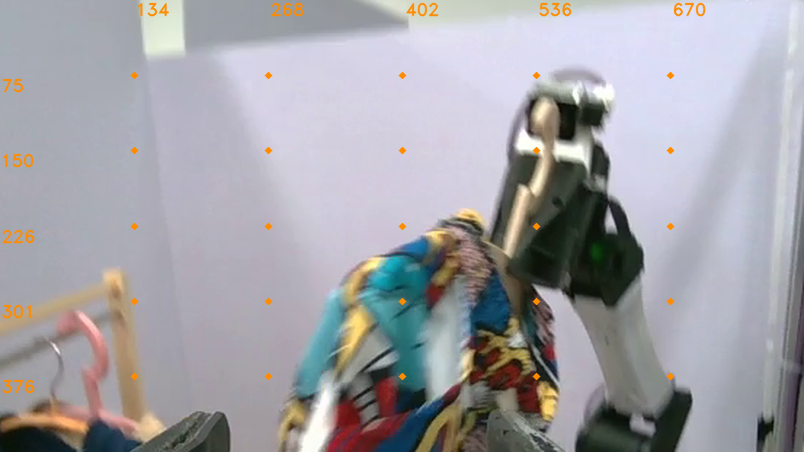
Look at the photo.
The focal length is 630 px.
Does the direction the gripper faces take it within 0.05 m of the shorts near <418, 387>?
nope

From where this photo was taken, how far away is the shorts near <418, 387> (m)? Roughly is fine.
0.25

